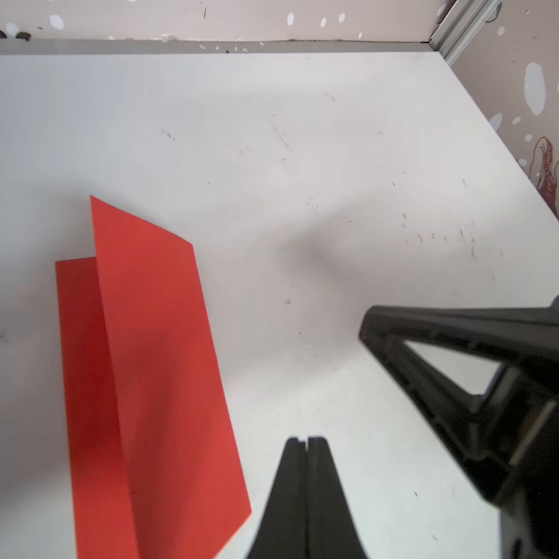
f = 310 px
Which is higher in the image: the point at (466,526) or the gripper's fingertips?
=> The gripper's fingertips are higher in the image.
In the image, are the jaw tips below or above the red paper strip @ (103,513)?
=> The jaw tips appear above the red paper strip @ (103,513) in the image.
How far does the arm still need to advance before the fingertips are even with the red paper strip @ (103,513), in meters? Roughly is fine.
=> Roughly 0.02 meters.
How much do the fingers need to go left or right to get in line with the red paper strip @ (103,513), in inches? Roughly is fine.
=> Roughly 4 inches left for the red paper strip @ (103,513).
